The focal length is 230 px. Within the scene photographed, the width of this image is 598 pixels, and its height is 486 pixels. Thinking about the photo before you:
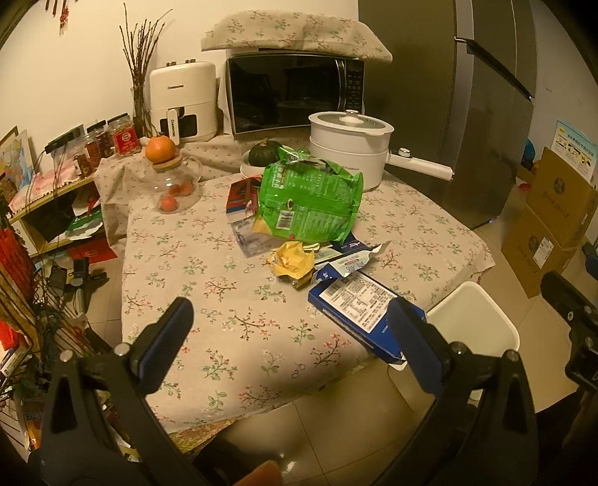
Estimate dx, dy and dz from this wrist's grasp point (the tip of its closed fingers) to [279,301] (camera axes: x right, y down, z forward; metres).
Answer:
(-0.016, 0.066, 0.213)

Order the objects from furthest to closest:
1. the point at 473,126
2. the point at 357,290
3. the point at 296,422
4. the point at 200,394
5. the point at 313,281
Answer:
the point at 473,126
the point at 296,422
the point at 313,281
the point at 357,290
the point at 200,394

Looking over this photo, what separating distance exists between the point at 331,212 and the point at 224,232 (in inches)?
9.01

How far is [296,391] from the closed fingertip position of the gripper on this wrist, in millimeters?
204

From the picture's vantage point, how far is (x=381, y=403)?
0.434 m

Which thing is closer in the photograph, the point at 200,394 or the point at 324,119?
the point at 200,394

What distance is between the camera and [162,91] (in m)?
0.533

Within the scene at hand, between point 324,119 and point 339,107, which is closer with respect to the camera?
point 324,119

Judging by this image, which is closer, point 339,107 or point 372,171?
point 372,171

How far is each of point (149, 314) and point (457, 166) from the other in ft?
2.871

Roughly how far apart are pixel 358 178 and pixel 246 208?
27.7cm

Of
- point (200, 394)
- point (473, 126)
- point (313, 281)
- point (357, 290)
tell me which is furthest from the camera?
point (473, 126)

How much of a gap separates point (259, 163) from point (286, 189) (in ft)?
0.818

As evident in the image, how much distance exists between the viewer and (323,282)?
1.114 ft

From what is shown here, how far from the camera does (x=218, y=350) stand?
277mm

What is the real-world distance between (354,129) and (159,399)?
2.036ft

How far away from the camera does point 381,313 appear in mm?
291

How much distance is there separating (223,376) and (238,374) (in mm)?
20

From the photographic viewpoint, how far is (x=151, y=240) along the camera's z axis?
0.451 m

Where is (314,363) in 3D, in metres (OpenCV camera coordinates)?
(0.033, 0.166, 0.266)

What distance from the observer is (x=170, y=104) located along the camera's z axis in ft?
1.850

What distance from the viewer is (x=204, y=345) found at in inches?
11.04

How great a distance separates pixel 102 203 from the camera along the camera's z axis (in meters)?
0.583

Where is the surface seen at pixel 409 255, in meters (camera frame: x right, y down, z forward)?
(0.236, 0.039, 0.408)

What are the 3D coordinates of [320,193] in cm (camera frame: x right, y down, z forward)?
(5.0, -6.9, 36.8)

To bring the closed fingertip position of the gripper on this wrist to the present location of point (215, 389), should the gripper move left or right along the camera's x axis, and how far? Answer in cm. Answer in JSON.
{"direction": "left", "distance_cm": 9.4}

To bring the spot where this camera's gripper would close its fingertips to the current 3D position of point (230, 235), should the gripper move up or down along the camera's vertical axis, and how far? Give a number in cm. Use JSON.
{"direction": "up", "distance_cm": 3.5}
